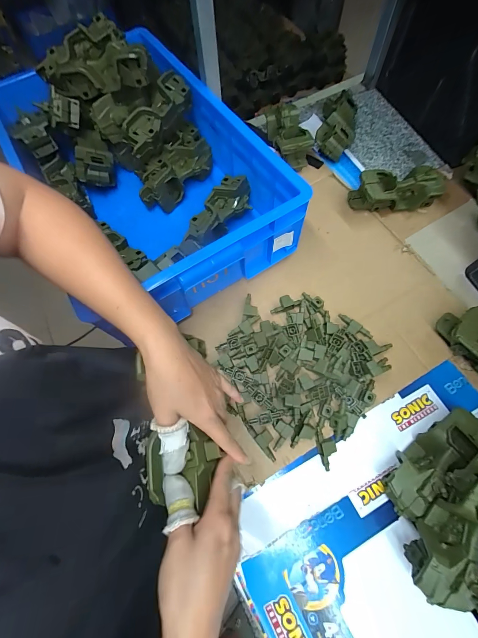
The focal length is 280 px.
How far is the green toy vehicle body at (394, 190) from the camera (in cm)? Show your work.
Edges: (347, 194), (445, 185)
True size ≈ 20.7 cm
Apparent size = √((445 − 347)² + (194 − 185)²) = 98 px
Distance = focal length × true size / apparent size = 280 × 20.7 / 98 = 59.1 cm
